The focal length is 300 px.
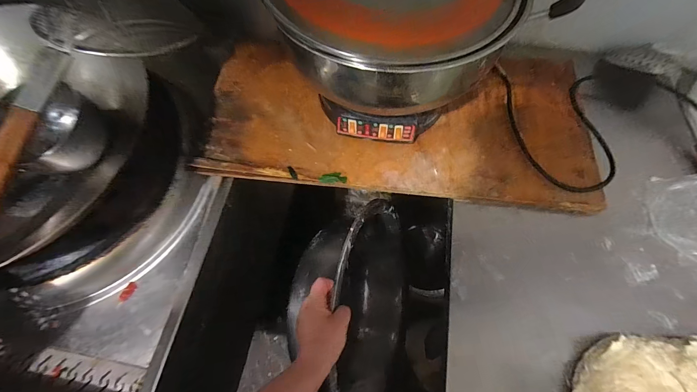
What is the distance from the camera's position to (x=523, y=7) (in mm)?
373

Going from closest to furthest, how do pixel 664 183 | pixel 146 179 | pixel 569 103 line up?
1. pixel 146 179
2. pixel 664 183
3. pixel 569 103

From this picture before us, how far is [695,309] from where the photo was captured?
0.45m

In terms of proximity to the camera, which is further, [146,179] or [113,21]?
[113,21]

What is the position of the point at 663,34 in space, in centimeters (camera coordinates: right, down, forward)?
(65.0, -33.4, 62.0)

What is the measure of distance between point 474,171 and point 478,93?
0.587ft

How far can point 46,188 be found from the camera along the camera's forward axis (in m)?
0.53

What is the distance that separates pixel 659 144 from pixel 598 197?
0.21 m

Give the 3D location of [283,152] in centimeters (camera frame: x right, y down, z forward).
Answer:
(-12.0, -8.0, 55.0)

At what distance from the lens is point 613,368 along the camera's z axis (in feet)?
1.25

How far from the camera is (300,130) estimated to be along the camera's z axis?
0.58 meters

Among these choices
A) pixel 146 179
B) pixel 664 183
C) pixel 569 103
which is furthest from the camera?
pixel 569 103

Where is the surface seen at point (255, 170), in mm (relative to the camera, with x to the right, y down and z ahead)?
(-162, -44, 520)

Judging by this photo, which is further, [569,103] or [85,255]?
[569,103]

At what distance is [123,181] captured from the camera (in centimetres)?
41.7

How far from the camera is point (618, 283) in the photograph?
0.47 metres

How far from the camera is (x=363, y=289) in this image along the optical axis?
733 millimetres

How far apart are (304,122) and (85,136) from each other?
0.37 m

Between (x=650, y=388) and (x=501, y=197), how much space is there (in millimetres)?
291

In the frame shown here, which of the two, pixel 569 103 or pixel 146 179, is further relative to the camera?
pixel 569 103

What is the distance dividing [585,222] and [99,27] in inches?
33.89

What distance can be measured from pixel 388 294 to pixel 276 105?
1.706 ft

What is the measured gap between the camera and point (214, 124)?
57.1 cm
